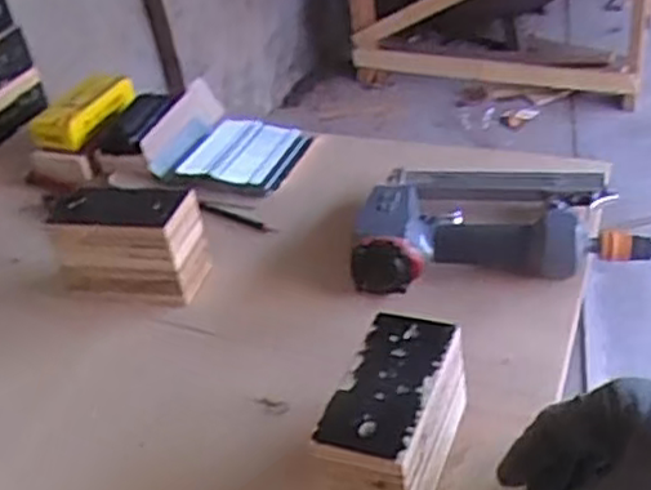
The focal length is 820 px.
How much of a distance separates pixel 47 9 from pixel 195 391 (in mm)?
956

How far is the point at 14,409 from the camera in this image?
0.66 m

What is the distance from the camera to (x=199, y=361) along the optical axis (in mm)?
669

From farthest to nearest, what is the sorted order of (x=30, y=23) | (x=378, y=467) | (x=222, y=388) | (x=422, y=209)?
(x=30, y=23), (x=422, y=209), (x=222, y=388), (x=378, y=467)

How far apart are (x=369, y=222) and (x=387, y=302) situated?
6.9 centimetres

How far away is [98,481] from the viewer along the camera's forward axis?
1.932 ft

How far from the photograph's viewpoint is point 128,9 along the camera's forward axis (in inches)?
57.56

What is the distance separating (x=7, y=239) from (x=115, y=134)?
150 millimetres

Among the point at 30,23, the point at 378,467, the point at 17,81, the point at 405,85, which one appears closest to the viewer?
the point at 378,467

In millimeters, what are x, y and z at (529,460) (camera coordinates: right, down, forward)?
(119, 126, 480)

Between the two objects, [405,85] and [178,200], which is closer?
[178,200]

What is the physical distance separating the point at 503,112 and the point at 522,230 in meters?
1.10

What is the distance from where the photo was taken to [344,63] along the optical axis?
1.86 m

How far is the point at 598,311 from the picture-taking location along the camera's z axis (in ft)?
4.64

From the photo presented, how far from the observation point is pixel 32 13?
1384 millimetres

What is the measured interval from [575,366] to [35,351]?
44.3cm

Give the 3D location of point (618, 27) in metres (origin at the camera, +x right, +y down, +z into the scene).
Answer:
(0.747, -0.554, 2.047)

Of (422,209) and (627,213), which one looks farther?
(627,213)

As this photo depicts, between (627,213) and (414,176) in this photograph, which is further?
(627,213)

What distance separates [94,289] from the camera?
0.73 m

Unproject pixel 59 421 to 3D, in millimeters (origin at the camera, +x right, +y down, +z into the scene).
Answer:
(-202, 134, 639)

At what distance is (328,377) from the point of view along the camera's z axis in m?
0.63

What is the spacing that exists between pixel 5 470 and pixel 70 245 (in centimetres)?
19.0
